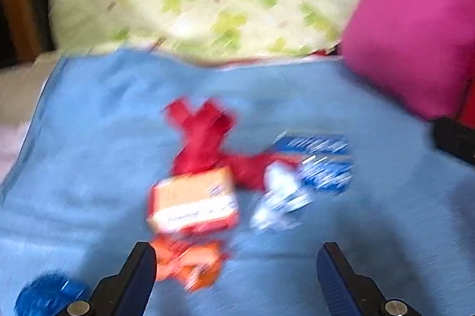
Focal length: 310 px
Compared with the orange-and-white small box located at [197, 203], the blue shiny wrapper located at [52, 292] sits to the left in the photo.
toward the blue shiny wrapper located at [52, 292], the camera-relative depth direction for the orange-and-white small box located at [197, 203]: closer
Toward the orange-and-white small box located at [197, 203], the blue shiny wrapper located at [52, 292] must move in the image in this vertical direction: up.
